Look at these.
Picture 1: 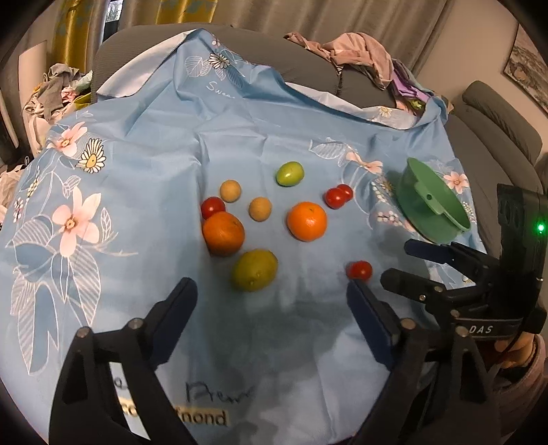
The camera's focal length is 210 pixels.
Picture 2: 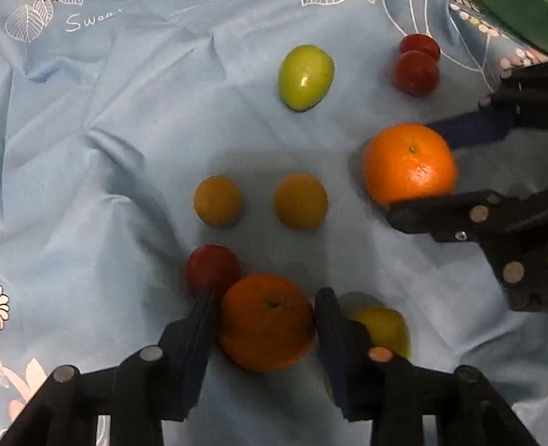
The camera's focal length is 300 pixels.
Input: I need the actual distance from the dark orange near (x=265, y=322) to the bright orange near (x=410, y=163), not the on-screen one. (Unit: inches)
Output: 3.4
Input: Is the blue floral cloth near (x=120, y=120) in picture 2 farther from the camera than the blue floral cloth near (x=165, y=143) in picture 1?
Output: nope
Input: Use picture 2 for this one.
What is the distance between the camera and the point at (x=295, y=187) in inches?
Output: 5.5
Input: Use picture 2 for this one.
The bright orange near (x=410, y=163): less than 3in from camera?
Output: nope
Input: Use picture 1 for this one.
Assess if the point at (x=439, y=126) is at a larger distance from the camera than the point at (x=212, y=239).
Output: yep
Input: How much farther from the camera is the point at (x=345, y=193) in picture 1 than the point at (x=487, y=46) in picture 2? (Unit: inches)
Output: 6.1
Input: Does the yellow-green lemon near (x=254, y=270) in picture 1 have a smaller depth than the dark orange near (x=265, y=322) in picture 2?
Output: nope
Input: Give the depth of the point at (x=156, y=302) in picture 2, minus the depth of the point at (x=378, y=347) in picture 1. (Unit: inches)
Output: 2.1
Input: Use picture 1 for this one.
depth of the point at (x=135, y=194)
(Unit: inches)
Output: 8.0
